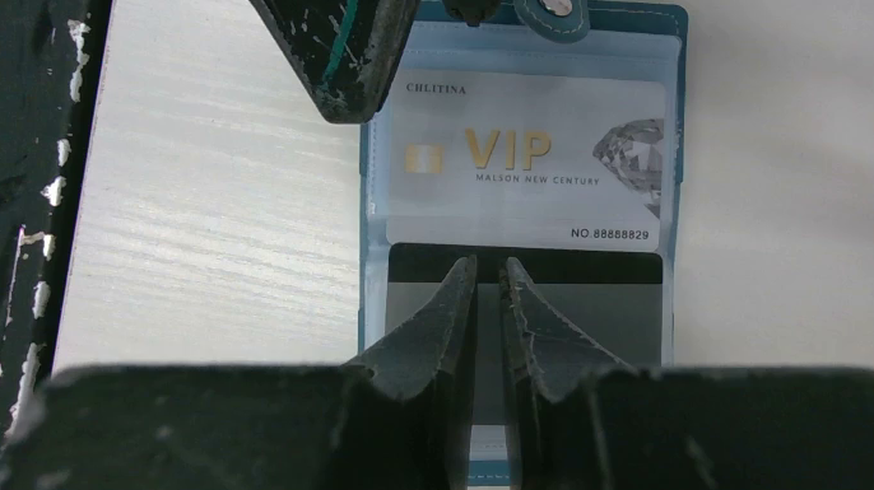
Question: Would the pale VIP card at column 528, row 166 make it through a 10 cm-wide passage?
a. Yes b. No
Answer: a. Yes

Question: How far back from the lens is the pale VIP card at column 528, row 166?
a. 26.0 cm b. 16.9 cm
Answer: b. 16.9 cm

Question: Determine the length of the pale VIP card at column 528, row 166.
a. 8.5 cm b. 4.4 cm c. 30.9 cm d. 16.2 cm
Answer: a. 8.5 cm

